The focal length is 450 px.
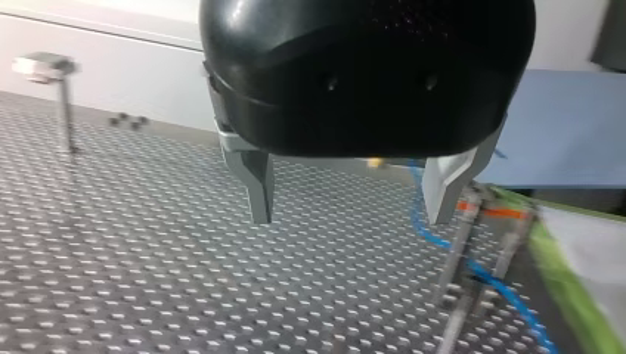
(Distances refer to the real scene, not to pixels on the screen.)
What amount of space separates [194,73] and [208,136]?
19.71 inches

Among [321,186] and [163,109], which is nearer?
[321,186]

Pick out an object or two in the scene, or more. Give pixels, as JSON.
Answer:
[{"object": "blue cable", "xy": [445, 244]}]

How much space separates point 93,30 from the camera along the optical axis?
1.09 metres

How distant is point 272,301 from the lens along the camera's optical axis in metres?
0.37

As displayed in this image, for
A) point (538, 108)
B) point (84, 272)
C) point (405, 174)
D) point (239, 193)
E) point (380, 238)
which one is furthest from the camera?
point (538, 108)

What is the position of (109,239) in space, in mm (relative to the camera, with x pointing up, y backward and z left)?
(-43, -401, 185)

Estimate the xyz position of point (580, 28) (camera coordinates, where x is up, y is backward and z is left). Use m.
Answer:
(0.407, -1.125, -0.658)

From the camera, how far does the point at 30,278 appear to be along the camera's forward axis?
341 mm

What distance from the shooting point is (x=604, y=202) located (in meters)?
0.76

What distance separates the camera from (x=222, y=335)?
12.72 inches

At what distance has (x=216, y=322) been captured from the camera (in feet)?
1.10

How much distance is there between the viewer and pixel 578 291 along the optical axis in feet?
1.51

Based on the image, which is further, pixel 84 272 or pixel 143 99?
pixel 143 99

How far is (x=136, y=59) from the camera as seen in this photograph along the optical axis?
1099 millimetres

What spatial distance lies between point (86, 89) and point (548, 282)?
3.688ft

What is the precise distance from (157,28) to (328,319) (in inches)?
37.97

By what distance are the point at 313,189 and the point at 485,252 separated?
21.5cm
